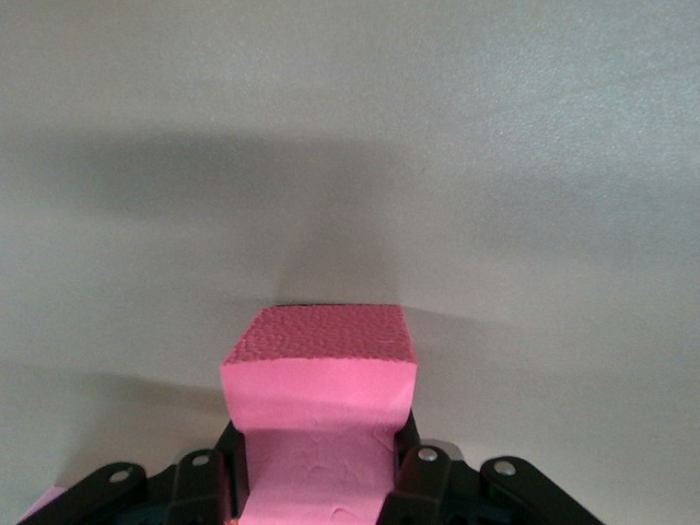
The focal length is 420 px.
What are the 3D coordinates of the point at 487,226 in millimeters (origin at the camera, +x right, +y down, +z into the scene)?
(53, -15, 167)

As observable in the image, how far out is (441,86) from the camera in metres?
0.154

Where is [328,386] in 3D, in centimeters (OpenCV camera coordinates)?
(-0.7, 3.7, 12.9)

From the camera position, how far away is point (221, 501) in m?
0.092

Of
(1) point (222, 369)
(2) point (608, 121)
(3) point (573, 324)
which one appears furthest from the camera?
(3) point (573, 324)

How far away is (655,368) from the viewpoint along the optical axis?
0.175 metres

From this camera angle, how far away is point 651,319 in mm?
170

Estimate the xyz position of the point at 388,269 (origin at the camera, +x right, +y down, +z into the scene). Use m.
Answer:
(0.015, 0.002, 0.176)

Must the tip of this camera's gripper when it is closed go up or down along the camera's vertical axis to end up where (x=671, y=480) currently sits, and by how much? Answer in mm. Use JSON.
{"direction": "down", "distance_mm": 38}

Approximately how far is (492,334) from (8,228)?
0.221 metres

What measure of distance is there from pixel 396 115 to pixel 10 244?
0.183m

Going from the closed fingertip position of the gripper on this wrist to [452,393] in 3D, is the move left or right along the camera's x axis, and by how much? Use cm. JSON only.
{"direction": "right", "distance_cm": 5.5}

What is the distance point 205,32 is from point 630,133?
16.1 centimetres

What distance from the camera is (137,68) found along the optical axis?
164mm

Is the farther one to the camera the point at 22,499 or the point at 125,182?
the point at 22,499

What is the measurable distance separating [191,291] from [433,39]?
5.58 inches

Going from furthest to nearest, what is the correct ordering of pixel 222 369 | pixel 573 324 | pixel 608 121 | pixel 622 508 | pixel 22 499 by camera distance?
pixel 22 499 → pixel 622 508 → pixel 573 324 → pixel 608 121 → pixel 222 369

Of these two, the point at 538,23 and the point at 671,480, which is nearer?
the point at 538,23

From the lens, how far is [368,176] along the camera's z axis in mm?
166

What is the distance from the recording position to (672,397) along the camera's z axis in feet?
0.584

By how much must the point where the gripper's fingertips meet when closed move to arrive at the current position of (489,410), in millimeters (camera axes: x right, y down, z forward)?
(72, 6, 25)

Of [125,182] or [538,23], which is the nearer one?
[538,23]

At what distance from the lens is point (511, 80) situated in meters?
0.151

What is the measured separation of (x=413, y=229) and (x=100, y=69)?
0.458ft

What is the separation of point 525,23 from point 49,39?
0.180m

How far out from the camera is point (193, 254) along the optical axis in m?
0.183

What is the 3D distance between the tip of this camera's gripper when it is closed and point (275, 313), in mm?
46
